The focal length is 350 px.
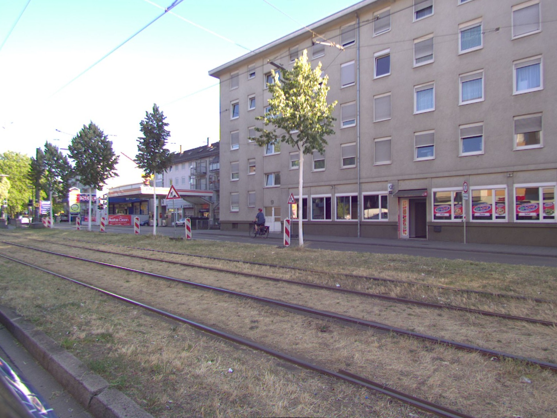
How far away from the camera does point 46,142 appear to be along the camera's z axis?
33735mm

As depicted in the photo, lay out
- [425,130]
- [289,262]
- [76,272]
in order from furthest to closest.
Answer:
[425,130] > [289,262] > [76,272]

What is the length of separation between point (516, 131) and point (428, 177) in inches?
186

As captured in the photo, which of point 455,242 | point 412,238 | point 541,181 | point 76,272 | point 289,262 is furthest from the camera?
point 412,238

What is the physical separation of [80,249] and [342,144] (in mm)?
16391

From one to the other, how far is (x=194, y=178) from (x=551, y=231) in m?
55.6

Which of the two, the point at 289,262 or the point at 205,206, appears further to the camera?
the point at 205,206

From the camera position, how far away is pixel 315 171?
24990 mm

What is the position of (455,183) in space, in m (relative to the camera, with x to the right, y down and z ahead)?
(9.69, -1.35, 18.57)

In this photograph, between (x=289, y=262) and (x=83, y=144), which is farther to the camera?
(x=83, y=144)

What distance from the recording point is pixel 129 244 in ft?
60.6

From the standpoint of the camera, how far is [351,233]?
2300 centimetres

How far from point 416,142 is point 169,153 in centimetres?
1471

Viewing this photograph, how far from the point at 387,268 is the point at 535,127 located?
13.2m

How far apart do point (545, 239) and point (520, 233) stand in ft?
3.41

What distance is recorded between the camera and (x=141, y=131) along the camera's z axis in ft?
64.6

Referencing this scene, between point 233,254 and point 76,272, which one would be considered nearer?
point 76,272

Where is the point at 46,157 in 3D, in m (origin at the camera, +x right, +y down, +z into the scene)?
(-21.15, -4.54, 32.64)

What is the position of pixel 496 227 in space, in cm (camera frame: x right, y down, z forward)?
(1110, 92, 1719)

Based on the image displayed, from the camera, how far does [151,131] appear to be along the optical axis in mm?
19992

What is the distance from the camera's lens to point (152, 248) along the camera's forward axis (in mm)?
16112

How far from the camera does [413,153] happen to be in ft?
66.2

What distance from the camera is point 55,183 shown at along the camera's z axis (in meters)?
33.2
